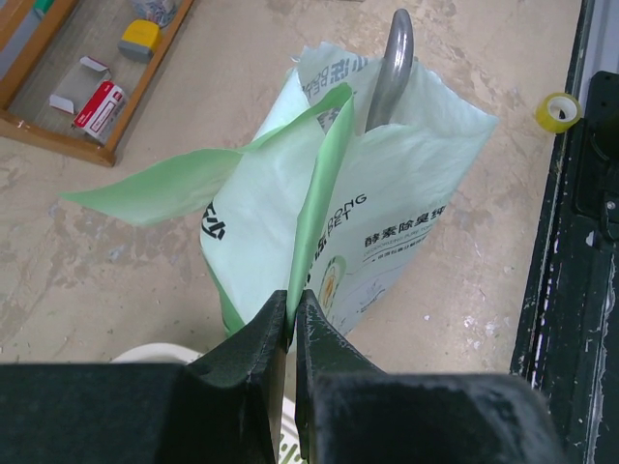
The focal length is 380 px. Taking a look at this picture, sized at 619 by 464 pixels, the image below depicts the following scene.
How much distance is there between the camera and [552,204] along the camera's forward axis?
0.446 m

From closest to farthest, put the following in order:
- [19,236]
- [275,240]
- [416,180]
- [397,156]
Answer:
[275,240] < [397,156] < [416,180] < [19,236]

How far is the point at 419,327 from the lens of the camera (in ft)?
1.350

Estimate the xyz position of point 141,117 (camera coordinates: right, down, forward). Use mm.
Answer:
(-226, -154, 489)

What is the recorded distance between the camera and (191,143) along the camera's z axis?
0.478 m

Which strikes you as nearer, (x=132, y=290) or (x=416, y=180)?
(x=416, y=180)

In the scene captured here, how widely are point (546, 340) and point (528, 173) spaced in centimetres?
19.8

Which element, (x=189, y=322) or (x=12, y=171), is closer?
(x=189, y=322)

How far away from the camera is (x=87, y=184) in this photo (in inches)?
18.36

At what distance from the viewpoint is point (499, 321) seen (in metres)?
0.412

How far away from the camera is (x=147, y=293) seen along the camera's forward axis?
0.428m

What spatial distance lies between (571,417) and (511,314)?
11.3 centimetres

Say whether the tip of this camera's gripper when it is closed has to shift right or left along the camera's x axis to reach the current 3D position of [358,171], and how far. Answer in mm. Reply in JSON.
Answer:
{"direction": "right", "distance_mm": 32}

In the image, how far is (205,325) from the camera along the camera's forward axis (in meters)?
0.417

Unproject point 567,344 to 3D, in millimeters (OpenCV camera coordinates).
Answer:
(272, 117, 400)

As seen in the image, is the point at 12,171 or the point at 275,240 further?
the point at 12,171

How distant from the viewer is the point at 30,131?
1.431 feet

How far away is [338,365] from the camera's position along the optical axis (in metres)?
0.077

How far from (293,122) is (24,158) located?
18.63 inches

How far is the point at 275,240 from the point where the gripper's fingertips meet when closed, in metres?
0.048

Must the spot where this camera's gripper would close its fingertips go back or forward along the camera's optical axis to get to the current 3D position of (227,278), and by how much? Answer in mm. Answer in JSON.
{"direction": "forward", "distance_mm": 53}

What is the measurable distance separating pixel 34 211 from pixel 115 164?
0.368 feet

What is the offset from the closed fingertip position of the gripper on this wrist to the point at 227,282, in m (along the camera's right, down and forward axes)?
(-0.038, 0.001, 0.053)

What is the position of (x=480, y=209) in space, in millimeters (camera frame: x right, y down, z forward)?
(197, -31, 446)

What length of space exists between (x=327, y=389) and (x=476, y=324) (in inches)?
16.77

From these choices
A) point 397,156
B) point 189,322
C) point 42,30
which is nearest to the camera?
point 397,156

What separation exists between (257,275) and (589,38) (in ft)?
1.907
